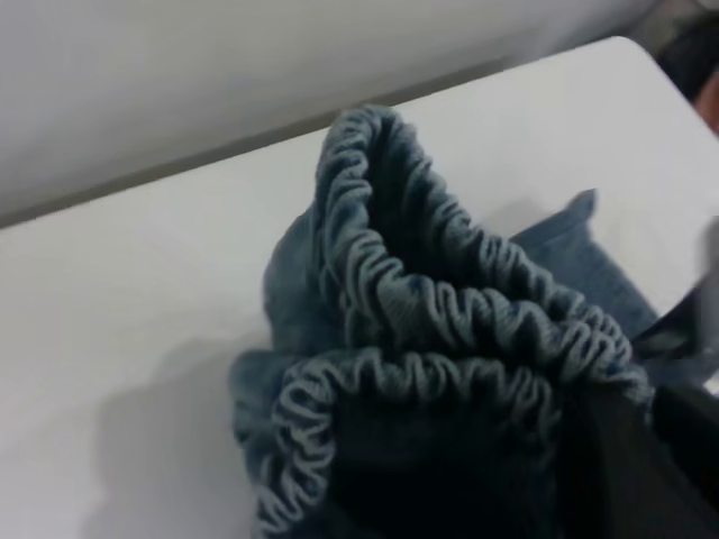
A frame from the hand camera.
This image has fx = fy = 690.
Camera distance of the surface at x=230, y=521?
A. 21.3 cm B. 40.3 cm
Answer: B
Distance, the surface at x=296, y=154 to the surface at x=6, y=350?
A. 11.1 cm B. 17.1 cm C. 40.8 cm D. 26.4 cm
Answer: D
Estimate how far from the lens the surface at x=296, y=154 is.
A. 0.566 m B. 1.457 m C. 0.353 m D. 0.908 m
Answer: A
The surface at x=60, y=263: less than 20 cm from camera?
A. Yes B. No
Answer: B
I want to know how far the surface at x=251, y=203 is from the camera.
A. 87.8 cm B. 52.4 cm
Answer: B
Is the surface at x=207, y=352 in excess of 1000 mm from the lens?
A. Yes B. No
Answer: B
